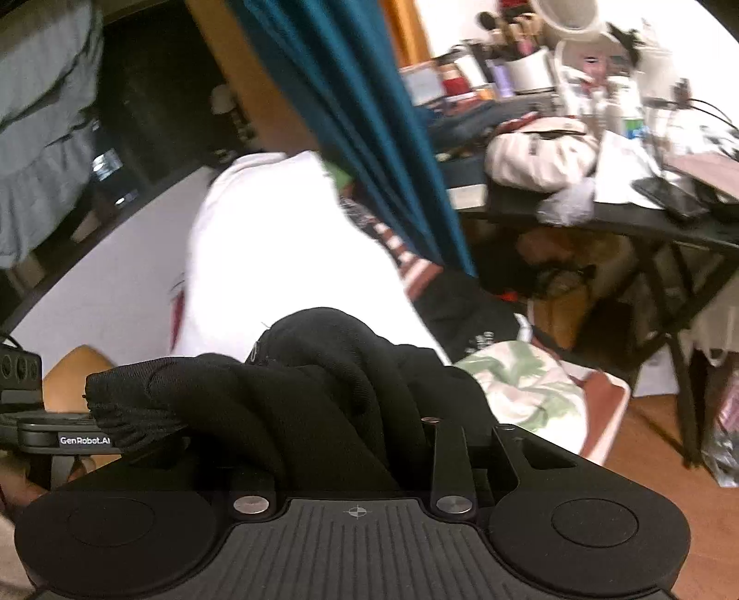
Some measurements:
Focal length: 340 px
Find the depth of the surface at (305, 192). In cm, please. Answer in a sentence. I'd estimate 49.6 cm.
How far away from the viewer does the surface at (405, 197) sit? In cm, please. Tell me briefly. Approximately 58.3 cm.
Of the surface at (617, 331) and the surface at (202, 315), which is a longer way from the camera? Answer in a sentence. The surface at (617, 331) is further away.
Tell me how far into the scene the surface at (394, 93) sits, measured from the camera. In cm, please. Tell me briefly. Maybe 45.9 cm.
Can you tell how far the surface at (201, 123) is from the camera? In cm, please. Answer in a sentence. It's 166.7 cm away.
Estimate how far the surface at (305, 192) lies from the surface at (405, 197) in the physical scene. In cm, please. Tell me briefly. Looks like 18.9 cm.
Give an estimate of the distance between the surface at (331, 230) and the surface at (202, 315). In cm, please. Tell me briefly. About 21.5 cm, straight-line.
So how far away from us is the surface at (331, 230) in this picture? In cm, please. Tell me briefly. Somewhere near 47.0 cm.
